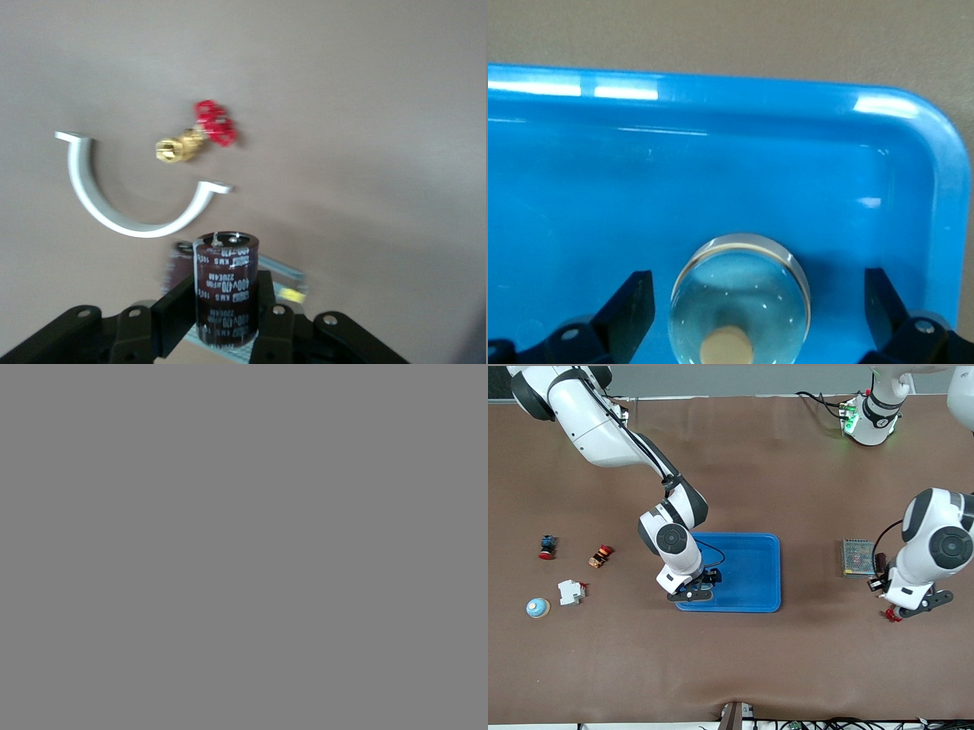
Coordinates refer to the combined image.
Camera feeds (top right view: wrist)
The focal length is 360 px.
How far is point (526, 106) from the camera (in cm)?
15.6
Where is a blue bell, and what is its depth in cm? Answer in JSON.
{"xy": [740, 301], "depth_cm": 14.0}
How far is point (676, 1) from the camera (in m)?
0.17
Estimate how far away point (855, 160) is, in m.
0.17
